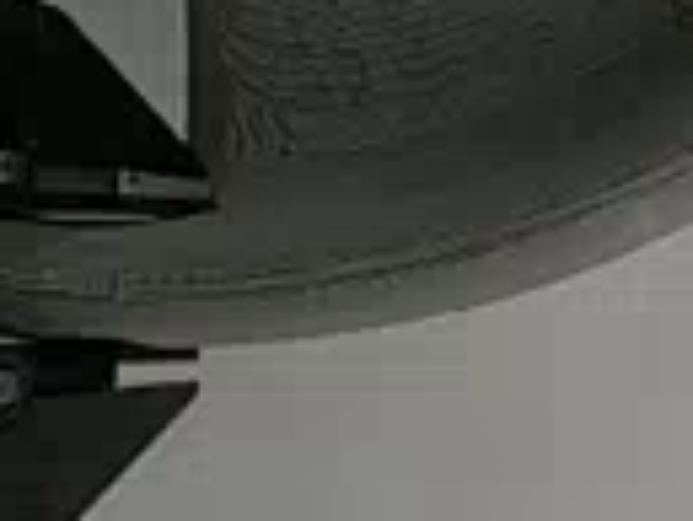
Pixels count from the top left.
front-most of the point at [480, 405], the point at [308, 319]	point at [308, 319]
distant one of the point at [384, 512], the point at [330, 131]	point at [384, 512]
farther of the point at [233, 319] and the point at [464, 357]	point at [464, 357]
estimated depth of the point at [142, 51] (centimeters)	26
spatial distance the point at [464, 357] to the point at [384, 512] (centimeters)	4
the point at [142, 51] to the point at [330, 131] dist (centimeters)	11
